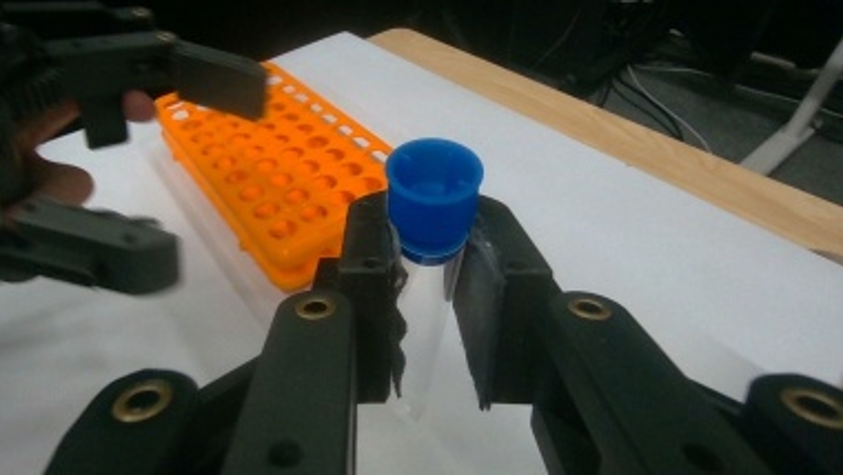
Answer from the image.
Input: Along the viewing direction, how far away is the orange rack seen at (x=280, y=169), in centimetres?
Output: 34.8 cm.
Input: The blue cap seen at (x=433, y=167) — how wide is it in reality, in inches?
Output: 0.5 in.
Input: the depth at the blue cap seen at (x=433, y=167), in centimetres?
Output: 7.5 cm.
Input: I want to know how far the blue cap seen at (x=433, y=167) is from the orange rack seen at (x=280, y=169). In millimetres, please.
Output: 285 mm.
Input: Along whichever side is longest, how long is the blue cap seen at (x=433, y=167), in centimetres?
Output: 2.1 cm.
